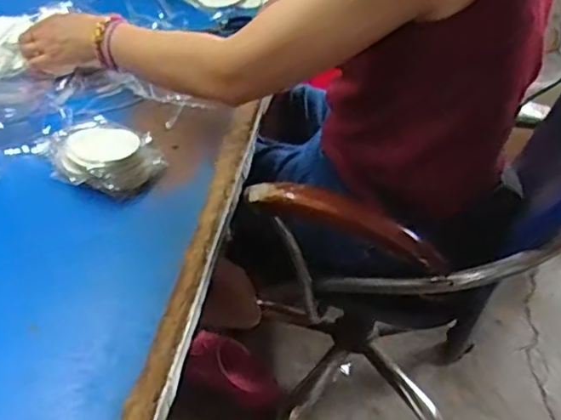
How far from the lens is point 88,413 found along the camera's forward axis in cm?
45.4

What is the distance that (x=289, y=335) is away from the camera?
1.297 metres

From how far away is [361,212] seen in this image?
2.363 feet

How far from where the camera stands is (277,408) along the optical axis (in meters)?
1.199

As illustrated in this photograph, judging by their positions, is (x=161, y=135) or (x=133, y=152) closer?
(x=133, y=152)

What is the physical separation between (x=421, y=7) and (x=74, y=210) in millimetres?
443

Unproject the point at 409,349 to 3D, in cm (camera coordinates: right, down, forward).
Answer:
(31.2, 34.1, 140.1)

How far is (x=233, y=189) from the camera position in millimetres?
725

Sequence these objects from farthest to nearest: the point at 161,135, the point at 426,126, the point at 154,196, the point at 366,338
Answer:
the point at 366,338
the point at 426,126
the point at 161,135
the point at 154,196

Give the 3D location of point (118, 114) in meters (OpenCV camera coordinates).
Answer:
(-0.224, -0.133, 0.779)

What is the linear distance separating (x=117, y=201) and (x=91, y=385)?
24.8cm

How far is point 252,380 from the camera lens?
4.023 feet

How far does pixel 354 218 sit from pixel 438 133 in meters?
0.238

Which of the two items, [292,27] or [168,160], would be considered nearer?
[292,27]

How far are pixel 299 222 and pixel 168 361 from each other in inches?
15.57

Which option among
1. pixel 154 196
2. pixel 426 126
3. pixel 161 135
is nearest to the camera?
pixel 154 196

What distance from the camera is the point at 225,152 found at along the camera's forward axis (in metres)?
0.750

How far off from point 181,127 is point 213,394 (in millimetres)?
643

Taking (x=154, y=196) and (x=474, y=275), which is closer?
(x=154, y=196)

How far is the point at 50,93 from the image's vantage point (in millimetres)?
810

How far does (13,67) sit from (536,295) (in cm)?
136.1

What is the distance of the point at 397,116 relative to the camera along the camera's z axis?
84.5 centimetres

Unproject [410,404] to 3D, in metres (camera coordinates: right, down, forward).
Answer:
(0.264, 0.395, 1.170)
